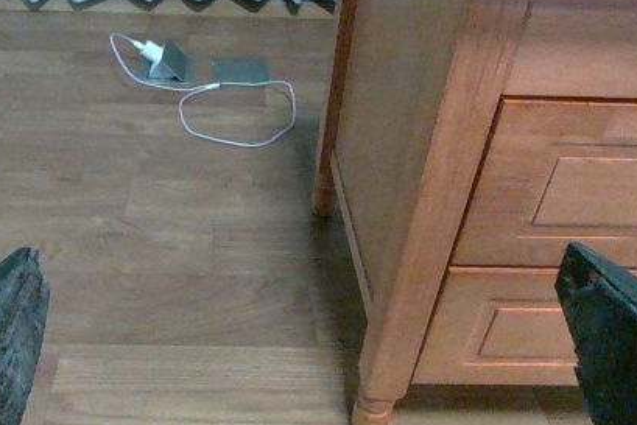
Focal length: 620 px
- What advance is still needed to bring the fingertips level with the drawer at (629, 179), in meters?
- 0.285 meters
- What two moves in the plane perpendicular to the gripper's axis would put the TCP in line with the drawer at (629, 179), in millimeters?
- Right: 269 millimeters, down: 165 millimeters
